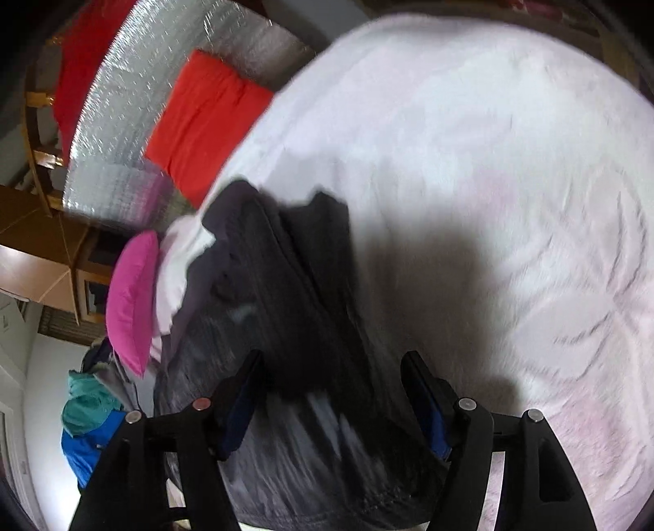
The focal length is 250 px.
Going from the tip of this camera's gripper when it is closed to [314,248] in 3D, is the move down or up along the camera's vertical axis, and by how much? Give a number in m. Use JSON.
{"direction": "up", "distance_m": 0.061}

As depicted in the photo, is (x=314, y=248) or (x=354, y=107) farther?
(x=354, y=107)

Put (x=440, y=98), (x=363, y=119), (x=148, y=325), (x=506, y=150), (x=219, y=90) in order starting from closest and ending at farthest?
(x=506, y=150)
(x=440, y=98)
(x=363, y=119)
(x=219, y=90)
(x=148, y=325)

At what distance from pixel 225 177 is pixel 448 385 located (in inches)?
21.41

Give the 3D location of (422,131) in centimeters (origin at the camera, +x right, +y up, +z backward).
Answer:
(6.5, 11.2, -14.5)

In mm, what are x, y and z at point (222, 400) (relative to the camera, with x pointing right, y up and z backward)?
(-41, -42, -81)

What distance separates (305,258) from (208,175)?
1.894ft

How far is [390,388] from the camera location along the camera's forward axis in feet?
0.41

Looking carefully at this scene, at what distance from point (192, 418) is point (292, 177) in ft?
0.81

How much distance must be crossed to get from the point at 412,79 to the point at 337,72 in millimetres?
172

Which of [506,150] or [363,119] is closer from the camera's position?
[506,150]

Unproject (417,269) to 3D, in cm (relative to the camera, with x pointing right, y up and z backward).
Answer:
(4.6, 1.0, -13.2)

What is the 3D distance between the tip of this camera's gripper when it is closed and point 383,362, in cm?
2.8

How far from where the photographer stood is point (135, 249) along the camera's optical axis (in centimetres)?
48.0

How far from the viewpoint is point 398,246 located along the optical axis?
0.471ft

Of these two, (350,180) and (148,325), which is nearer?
(350,180)

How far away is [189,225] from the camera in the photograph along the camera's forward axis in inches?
22.13

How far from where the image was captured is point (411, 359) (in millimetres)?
103

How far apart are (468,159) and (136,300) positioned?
0.69 metres

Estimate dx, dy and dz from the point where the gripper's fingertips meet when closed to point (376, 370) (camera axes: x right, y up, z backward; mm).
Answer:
(24, -10, -4)

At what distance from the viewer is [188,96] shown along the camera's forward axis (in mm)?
453

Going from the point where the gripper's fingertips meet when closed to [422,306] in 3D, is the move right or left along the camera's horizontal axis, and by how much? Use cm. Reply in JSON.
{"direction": "right", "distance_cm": 4.6}

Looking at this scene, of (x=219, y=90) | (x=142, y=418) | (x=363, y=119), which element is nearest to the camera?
(x=142, y=418)

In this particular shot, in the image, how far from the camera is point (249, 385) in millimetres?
98

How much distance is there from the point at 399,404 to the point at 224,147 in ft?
2.12

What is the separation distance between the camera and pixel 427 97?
0.15 metres

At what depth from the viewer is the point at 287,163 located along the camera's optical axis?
27.1cm
